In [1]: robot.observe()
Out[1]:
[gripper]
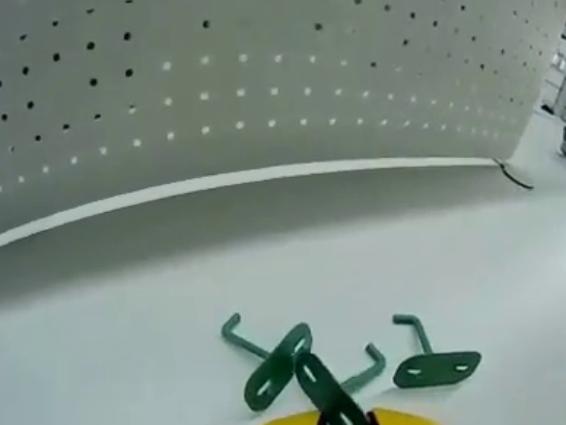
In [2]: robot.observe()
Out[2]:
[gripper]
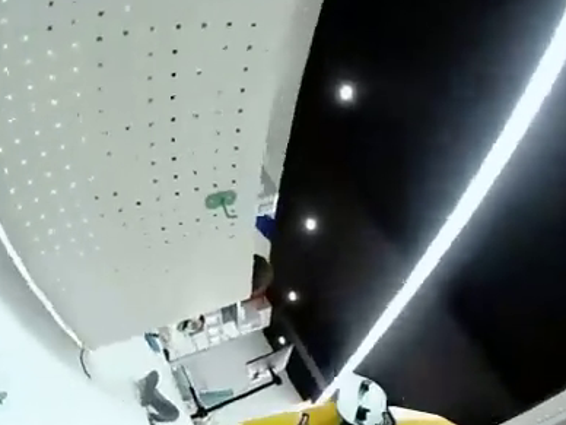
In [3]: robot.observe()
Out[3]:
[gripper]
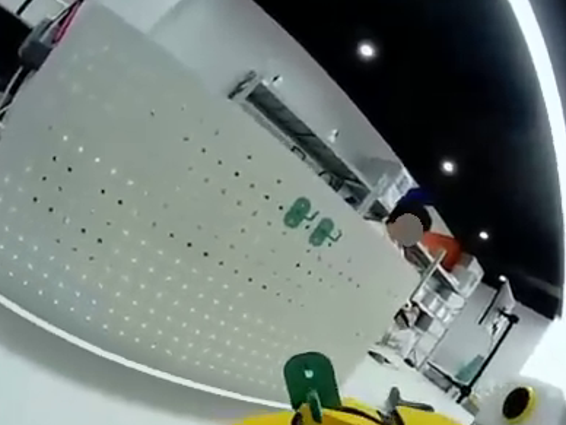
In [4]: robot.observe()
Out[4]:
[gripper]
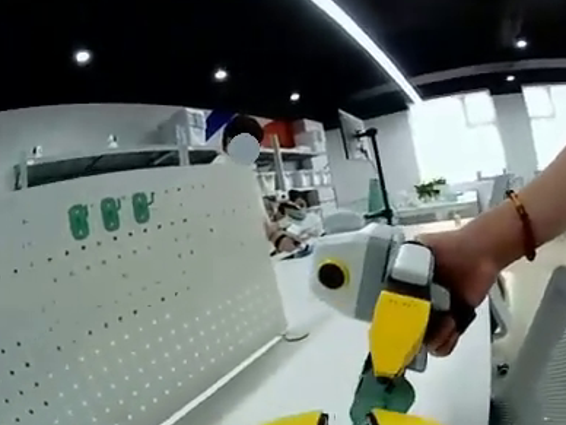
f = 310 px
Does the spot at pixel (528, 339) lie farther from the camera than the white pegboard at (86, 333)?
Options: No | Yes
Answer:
No
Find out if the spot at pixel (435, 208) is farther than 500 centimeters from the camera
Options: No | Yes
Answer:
No
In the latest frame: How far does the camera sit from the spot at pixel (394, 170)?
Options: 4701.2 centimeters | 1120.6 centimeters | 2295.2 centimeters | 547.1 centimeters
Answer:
547.1 centimeters
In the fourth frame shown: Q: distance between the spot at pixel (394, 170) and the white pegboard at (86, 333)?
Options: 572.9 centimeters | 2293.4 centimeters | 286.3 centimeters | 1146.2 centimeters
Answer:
572.9 centimeters
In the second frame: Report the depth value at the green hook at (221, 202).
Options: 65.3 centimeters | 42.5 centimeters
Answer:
42.5 centimeters
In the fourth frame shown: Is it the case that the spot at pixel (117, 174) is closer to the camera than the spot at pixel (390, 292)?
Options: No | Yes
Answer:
No
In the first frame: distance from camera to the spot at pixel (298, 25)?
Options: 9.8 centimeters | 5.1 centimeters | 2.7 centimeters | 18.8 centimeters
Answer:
18.8 centimeters
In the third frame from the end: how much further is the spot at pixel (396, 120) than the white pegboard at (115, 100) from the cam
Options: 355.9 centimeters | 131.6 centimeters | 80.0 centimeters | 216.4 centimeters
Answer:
216.4 centimeters
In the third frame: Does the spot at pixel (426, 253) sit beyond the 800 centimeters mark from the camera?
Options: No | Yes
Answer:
No
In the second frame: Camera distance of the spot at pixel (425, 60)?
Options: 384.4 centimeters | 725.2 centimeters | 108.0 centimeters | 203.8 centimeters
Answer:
203.8 centimeters
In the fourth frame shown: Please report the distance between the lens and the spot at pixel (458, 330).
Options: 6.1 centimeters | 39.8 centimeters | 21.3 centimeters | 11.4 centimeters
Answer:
21.3 centimeters
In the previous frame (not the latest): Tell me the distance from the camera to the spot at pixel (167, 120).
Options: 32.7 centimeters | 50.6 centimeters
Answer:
32.7 centimeters
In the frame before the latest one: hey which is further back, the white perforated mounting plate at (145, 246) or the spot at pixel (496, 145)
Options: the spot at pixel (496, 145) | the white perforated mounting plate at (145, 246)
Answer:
the spot at pixel (496, 145)
